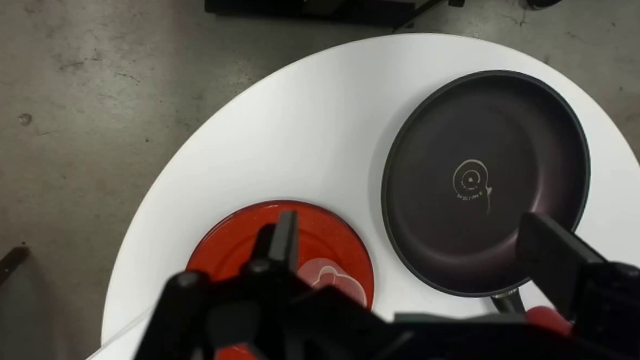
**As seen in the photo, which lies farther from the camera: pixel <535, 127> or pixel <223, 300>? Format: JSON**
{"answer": "pixel <535, 127>"}

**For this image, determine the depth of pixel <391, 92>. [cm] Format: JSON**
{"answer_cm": 54.3}

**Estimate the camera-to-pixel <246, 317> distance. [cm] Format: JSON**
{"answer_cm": 11.3}

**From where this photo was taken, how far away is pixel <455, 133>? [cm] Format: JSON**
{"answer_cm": 56.6}

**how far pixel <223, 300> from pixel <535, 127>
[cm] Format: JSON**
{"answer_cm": 58.7}

